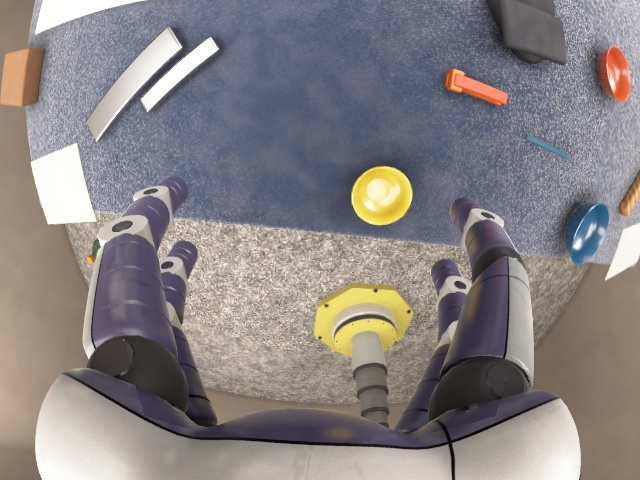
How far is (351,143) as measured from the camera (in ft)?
1.060

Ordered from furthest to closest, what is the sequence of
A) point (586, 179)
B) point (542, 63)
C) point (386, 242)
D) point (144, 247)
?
1. point (386, 242)
2. point (586, 179)
3. point (542, 63)
4. point (144, 247)

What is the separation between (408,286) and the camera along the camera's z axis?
1354 millimetres

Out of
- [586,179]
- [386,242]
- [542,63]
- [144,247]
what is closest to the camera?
[144,247]

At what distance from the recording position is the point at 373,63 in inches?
10.60

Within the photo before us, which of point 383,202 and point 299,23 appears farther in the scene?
point 383,202

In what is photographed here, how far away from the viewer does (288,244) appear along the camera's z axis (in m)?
1.236

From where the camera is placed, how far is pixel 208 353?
1721mm

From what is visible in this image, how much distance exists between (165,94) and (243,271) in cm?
112.8

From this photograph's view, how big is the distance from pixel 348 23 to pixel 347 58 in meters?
0.050

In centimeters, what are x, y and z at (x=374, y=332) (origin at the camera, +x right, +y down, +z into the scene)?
(28.9, 49.1, 130.0)

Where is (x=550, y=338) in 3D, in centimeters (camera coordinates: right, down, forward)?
(211.9, 90.5, 159.6)

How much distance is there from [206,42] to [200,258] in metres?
1.211

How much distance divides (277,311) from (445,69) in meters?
1.417

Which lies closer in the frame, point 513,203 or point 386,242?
point 513,203

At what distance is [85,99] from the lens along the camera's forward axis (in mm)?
267

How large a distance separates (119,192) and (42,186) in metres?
0.281

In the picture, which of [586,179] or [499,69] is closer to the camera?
[499,69]

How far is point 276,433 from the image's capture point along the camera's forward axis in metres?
0.033

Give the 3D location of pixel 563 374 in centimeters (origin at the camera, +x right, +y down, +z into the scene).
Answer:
(210.4, 116.2, 131.3)

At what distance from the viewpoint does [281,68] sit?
27.5 cm

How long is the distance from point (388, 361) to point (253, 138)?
5.971 feet

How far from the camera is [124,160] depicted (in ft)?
1.076
